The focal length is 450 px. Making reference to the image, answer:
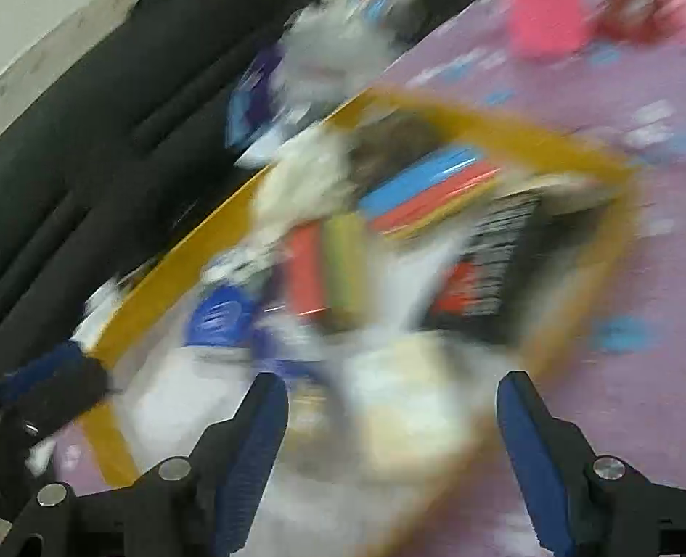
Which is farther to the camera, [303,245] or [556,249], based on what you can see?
[303,245]

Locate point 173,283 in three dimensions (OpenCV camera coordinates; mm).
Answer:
(-121, 4, 304)

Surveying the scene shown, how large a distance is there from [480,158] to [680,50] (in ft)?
0.894

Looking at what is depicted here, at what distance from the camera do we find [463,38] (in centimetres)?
41.9

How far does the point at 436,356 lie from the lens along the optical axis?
20.7 cm

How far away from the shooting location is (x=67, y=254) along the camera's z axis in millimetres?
913

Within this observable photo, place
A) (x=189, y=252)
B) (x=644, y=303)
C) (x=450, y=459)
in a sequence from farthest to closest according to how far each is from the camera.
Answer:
(x=189, y=252) → (x=644, y=303) → (x=450, y=459)

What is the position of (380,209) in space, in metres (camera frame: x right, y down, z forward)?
(0.023, -0.043, 0.277)

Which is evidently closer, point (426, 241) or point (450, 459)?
point (450, 459)

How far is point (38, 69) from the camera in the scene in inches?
37.27

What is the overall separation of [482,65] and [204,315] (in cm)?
32.7

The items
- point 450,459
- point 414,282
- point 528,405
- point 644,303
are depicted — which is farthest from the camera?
point 414,282

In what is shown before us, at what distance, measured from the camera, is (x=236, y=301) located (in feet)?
0.873

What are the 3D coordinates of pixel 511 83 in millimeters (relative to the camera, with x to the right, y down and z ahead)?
(144, -171, 345)

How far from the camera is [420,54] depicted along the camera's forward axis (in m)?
0.426

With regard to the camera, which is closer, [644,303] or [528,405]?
[528,405]

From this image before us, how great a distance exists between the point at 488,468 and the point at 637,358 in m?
0.091

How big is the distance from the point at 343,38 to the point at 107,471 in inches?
37.83

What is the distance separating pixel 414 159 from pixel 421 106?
0.045 meters

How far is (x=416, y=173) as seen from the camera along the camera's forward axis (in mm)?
280

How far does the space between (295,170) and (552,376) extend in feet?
0.664

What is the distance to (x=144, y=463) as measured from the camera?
252mm

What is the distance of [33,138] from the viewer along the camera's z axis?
2.858 feet
